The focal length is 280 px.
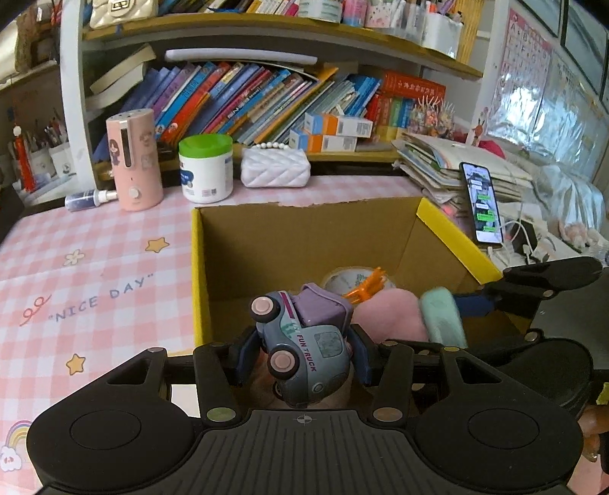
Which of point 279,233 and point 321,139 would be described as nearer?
point 279,233

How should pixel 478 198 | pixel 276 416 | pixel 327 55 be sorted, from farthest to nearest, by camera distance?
pixel 327 55
pixel 478 198
pixel 276 416

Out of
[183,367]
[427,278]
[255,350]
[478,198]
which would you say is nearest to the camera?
[183,367]

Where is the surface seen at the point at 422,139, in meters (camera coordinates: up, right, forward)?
(0.261, 0.248, 0.530)

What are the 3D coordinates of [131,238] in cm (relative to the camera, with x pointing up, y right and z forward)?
(3.6, -25.8, 36.4)

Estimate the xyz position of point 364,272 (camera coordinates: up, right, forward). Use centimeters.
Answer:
(-1.0, 6.3, 30.6)

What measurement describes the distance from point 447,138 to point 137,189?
780 millimetres

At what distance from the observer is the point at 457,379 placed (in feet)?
0.230

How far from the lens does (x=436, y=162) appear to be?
48.9 cm

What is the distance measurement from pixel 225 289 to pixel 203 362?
0.684 ft

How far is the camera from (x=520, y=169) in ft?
1.723

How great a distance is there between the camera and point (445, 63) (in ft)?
1.664

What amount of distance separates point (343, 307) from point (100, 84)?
0.583 meters

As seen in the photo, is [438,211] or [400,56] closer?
[438,211]

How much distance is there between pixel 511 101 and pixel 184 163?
1443 millimetres

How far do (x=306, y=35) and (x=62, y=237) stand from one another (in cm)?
60.7

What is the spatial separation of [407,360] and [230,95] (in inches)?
23.16

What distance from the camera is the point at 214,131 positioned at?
53.5 centimetres

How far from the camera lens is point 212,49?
392 mm

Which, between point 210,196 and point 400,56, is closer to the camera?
point 210,196

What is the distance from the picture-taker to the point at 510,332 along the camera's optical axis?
19.0 centimetres

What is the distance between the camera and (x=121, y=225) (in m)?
0.386

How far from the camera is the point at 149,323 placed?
26.5 cm
